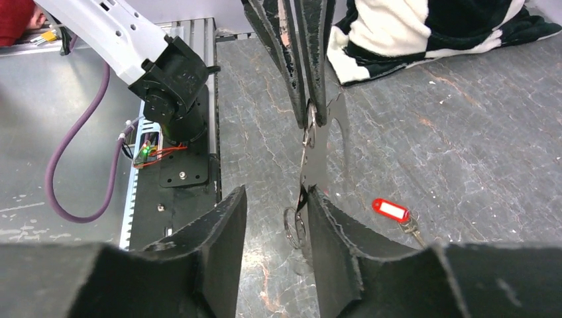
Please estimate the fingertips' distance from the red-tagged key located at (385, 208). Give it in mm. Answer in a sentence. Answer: The gap from the gripper tips to the red-tagged key located at (385, 208) is around 275 mm.
